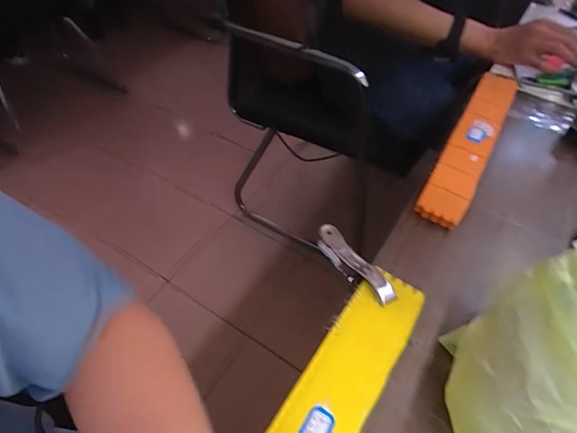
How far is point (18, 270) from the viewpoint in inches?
8.59

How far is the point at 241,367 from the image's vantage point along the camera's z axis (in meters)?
1.029

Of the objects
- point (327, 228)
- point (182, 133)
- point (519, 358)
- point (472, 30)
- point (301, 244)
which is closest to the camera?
point (519, 358)

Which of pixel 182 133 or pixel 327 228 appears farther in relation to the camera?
pixel 182 133

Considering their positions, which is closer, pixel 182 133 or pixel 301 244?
pixel 301 244

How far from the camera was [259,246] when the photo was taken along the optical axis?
128.2 centimetres

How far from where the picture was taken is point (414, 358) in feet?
1.107

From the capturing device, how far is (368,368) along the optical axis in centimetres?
31.4

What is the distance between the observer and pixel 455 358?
1.012ft

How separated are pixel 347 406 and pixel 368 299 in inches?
3.80

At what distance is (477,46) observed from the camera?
25.72 inches

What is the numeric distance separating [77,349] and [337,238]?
262 millimetres

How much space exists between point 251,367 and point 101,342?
0.823m

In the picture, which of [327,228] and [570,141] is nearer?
[327,228]

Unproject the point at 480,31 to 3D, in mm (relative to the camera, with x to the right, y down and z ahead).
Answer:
(320, -307, 632)

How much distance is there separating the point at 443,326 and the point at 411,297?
3.8cm

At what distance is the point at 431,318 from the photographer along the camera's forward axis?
362 mm

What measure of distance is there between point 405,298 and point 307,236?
3.087ft

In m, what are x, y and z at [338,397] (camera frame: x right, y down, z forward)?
(0.039, 0.143, 0.302)

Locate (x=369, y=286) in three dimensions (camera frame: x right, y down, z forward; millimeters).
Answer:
(77, 66, 363)

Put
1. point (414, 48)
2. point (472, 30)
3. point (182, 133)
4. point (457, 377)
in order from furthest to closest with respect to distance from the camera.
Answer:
1. point (182, 133)
2. point (414, 48)
3. point (472, 30)
4. point (457, 377)

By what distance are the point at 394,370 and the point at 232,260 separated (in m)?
1.018

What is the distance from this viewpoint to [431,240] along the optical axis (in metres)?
0.422
